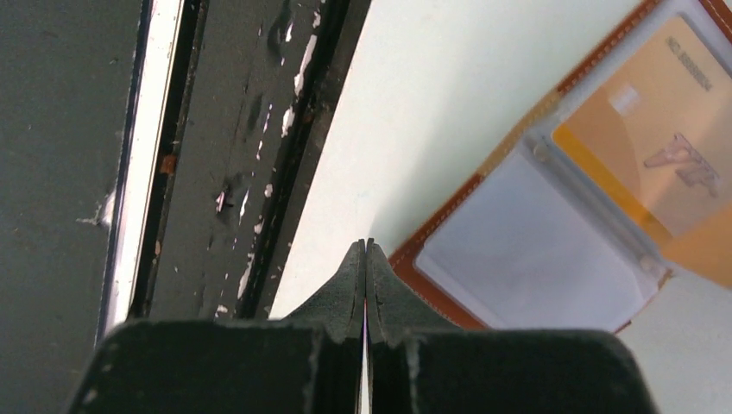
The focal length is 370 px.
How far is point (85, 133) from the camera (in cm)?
14.5
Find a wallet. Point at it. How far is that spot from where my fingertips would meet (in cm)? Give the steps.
Where the fingertips would meet: pixel (365, 249), depth ≈ 14.9 cm
Wallet: pixel (588, 211), depth ≈ 14.8 cm
Ahead = object depth - fingertip depth = 14.8 - 14.9 = -0.1 cm
Right of the fingertips ≈ 8.9 cm
Down from the fingertips ≈ -1.5 cm
Straight-line distance = sqrt(ahead^2 + right^2 + down^2) = sqrt((-0.1)^2 + 8.9^2 + (-1.5)^2) = 9.0 cm
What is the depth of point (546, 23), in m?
0.137
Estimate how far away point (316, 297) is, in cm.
9.0
